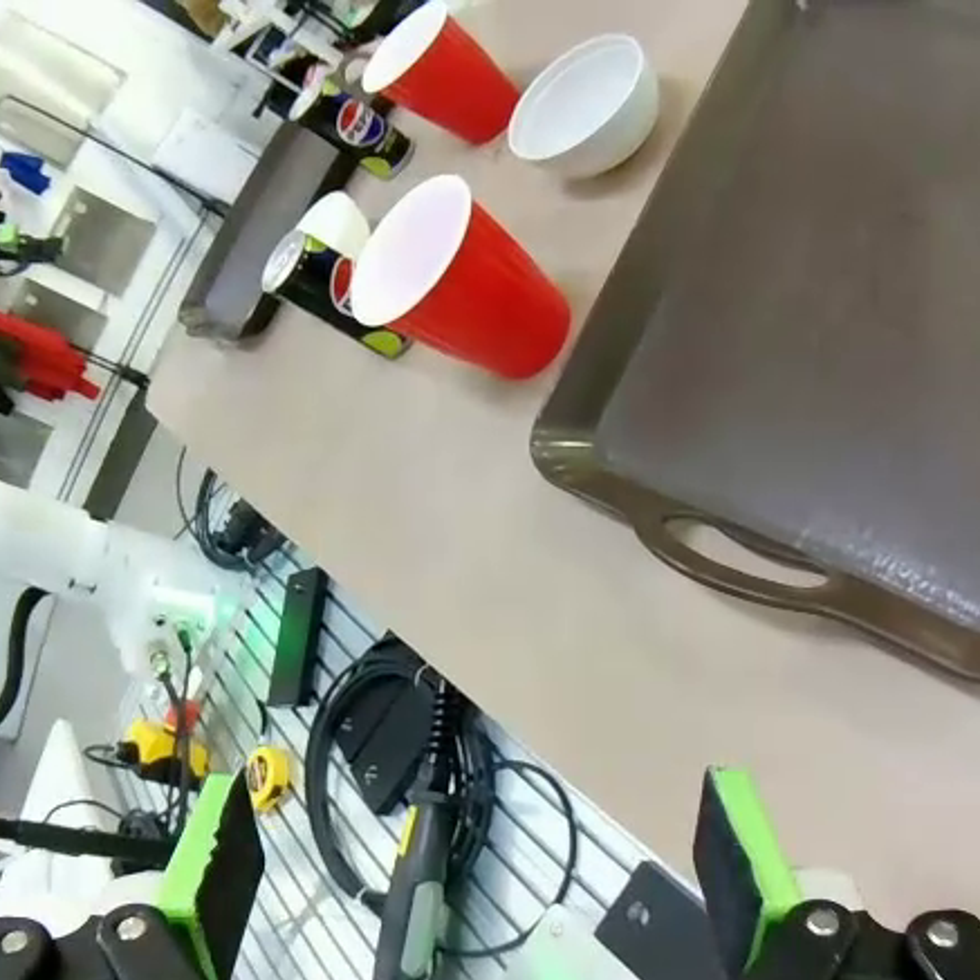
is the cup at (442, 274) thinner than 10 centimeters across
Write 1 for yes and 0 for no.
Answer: 1
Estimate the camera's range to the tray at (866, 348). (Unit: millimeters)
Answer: 322
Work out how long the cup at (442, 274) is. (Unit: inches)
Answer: 5.0
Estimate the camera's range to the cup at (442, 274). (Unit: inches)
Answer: 15.7
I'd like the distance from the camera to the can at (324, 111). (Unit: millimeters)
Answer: 665
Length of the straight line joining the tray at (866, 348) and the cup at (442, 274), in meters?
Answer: 0.211
